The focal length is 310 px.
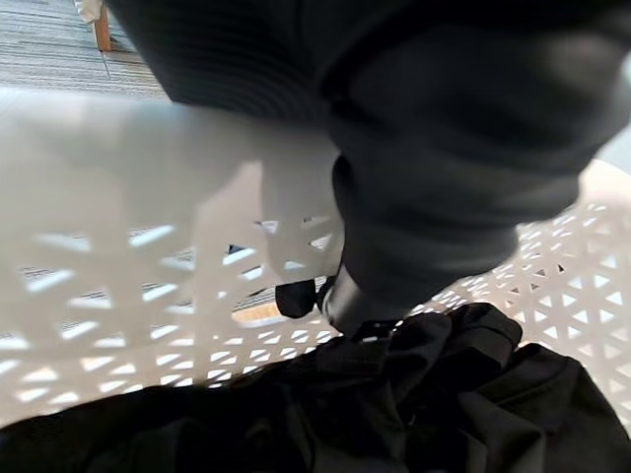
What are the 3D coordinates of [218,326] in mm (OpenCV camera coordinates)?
(-38, 27, 114)

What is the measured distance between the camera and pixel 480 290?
0.23 meters

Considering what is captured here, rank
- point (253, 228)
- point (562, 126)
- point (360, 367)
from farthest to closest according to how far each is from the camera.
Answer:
point (360, 367)
point (253, 228)
point (562, 126)

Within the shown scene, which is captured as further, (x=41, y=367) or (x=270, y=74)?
(x=41, y=367)

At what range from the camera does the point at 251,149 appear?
0.06 meters

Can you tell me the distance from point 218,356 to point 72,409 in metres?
0.06

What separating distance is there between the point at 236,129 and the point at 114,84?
900 millimetres

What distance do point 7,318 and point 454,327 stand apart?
210 millimetres

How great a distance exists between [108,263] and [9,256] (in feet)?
0.06

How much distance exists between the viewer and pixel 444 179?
0.185 ft

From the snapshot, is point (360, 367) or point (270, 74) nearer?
point (270, 74)

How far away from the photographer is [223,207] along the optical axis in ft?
0.24

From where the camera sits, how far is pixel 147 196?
6.3 cm

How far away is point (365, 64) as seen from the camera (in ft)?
0.16

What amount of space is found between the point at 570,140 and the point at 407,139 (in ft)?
0.09

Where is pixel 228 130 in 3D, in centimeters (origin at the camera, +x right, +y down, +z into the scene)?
(-1.8, -2.4, 5.9)

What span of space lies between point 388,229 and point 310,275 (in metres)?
0.04

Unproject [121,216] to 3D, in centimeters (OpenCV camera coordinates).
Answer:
(-4.2, -0.8, 6.5)

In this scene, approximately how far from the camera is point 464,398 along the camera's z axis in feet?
0.55

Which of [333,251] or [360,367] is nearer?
[333,251]

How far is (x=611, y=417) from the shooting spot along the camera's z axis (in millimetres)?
164

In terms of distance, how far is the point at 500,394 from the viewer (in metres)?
0.17

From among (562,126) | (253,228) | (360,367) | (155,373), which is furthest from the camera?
(360,367)
